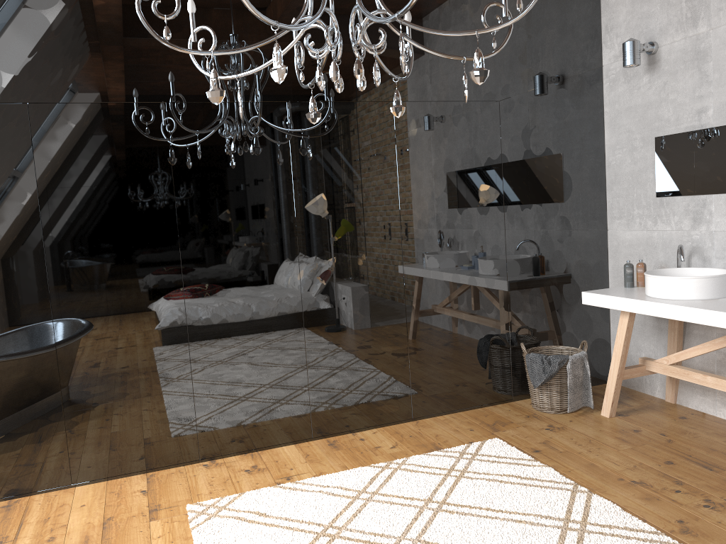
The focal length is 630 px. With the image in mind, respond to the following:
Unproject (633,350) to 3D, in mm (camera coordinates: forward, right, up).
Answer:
(4310, 1854, -537)

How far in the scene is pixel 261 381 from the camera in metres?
3.64

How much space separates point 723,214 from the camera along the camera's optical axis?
3557mm

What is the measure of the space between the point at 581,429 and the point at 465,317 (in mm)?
964

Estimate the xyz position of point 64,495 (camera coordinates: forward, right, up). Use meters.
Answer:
(3.24, -1.54, -1.15)

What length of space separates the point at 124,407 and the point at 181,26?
2070 mm

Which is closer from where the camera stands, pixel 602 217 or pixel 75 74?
pixel 75 74

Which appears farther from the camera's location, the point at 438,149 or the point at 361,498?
the point at 438,149

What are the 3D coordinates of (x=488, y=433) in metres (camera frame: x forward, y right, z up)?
(3.71, 0.74, -0.95)

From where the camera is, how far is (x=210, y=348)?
3.53 m

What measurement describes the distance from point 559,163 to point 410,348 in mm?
1621

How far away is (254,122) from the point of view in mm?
3529

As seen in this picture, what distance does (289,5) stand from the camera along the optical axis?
3.55 metres

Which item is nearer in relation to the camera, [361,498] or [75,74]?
[361,498]

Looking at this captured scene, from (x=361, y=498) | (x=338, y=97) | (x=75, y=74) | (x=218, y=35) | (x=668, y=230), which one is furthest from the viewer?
(x=668, y=230)

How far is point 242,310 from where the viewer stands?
141 inches

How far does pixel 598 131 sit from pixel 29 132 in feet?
11.6

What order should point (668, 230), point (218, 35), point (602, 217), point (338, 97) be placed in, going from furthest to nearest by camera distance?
point (602, 217), point (668, 230), point (338, 97), point (218, 35)

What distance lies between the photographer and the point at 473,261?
161 inches

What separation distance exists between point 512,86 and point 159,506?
3.23 meters

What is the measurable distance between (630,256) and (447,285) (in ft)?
4.29

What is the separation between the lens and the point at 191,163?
343 centimetres

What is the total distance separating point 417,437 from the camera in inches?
146
